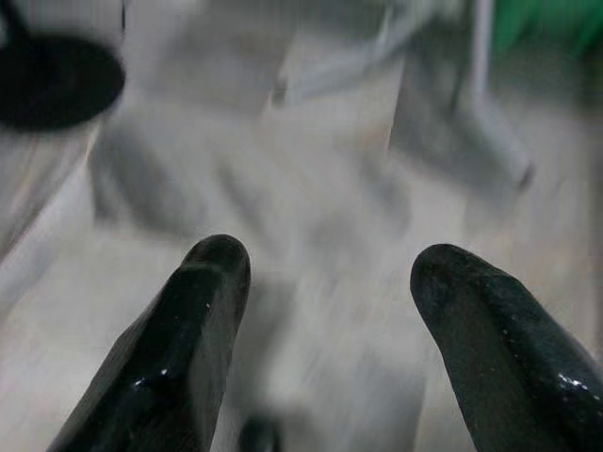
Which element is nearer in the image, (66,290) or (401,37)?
(66,290)

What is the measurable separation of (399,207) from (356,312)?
0.837ft

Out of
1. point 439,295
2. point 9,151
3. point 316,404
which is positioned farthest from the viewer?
point 9,151

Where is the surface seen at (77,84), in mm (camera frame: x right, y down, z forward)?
(-507, -314, 840)

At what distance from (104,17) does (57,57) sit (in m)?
0.168

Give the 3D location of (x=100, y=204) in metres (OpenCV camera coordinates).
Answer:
(-0.411, -0.041, 0.760)

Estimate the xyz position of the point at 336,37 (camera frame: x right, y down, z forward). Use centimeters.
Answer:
(8.3, -49.4, 99.4)

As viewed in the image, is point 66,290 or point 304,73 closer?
point 66,290

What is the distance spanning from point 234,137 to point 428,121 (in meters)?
0.467

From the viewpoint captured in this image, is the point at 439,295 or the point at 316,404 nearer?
the point at 439,295

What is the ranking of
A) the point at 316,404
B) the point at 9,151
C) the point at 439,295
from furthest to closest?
the point at 9,151
the point at 316,404
the point at 439,295

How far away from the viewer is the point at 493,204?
0.864 metres

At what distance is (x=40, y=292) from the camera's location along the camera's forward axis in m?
0.666

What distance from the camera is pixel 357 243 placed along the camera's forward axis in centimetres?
79.0

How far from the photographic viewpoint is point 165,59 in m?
0.895

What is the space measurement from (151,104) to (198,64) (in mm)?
151

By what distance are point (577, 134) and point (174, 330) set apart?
47.01 inches

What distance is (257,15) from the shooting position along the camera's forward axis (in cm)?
98.7

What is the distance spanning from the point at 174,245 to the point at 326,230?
30.5cm

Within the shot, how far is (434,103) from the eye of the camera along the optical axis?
950mm

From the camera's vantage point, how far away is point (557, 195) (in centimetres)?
89.9

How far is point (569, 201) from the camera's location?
898 mm

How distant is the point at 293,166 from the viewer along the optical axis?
0.839m
